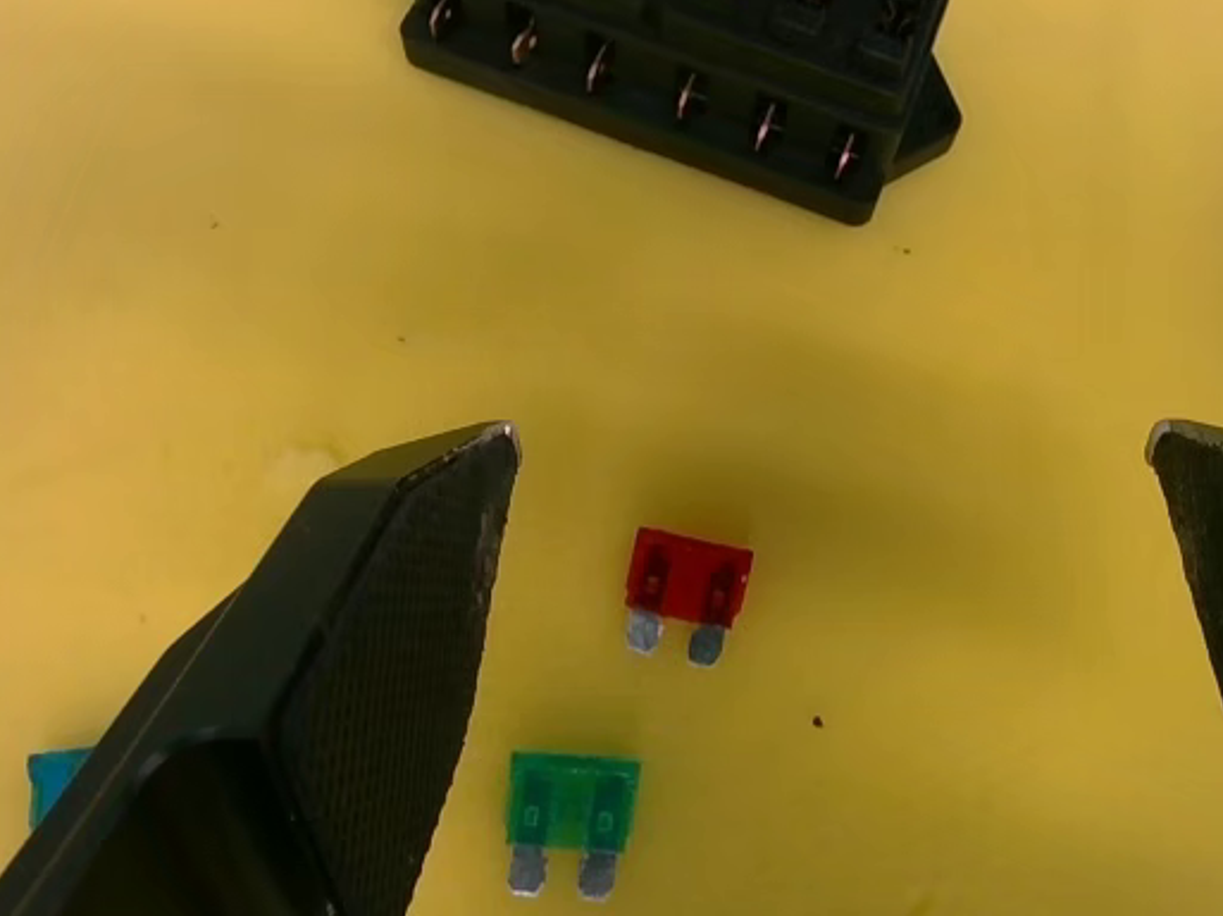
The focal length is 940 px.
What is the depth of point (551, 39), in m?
0.163
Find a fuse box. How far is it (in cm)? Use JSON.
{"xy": [680, 10], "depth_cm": 15.4}
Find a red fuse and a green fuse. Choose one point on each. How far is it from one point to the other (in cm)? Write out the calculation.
Red fuse: pixel (690, 578), depth ≈ 14.0 cm
Green fuse: pixel (575, 802), depth ≈ 12.7 cm
Gap across the image ≈ 3.2 cm
Depth gap = 14.0 - 12.7 = 1.3 cm
Distance = √(gap across the image² + depth gap²) = √(3.2² + 1.3²) = 3.5 cm
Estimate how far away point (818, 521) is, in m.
0.150
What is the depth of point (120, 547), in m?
0.136
